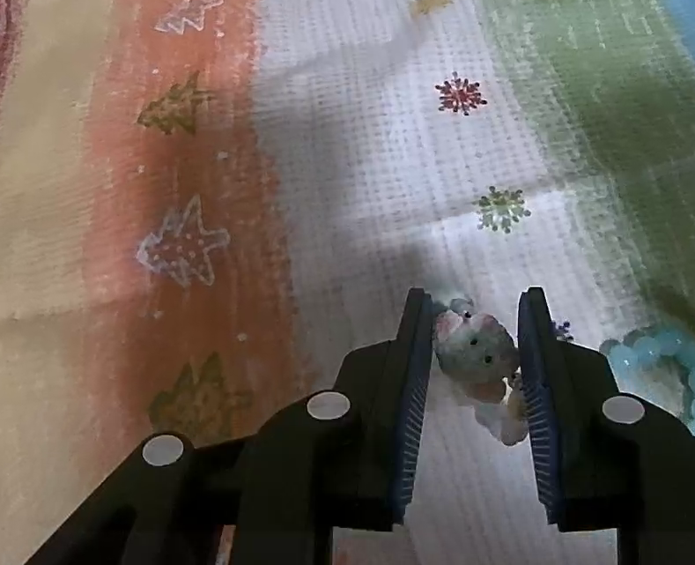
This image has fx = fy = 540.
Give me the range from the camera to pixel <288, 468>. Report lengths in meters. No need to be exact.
0.07 m.
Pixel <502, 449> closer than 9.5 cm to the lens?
No.
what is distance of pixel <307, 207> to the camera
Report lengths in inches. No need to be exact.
9 in.
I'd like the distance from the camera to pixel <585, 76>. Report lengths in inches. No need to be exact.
9 in.
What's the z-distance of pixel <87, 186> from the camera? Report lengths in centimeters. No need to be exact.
24 cm.
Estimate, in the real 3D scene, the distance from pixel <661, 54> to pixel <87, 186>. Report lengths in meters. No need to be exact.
0.30 m.
